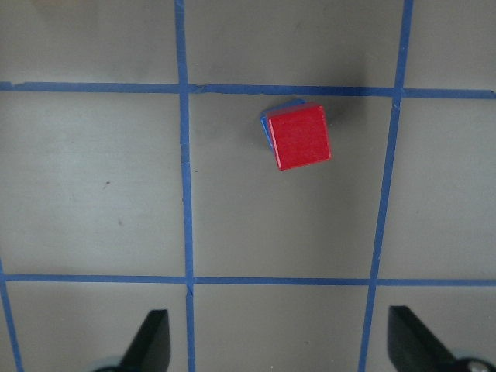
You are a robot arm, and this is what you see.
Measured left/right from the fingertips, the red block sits 3 cm right.
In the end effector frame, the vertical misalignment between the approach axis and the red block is 9 cm up.
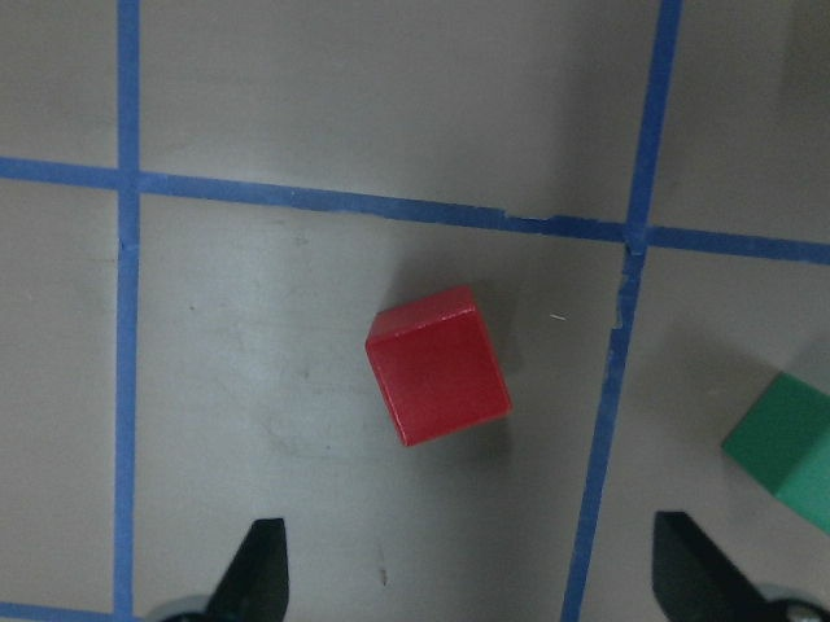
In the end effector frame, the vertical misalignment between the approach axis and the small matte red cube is 3 cm up.
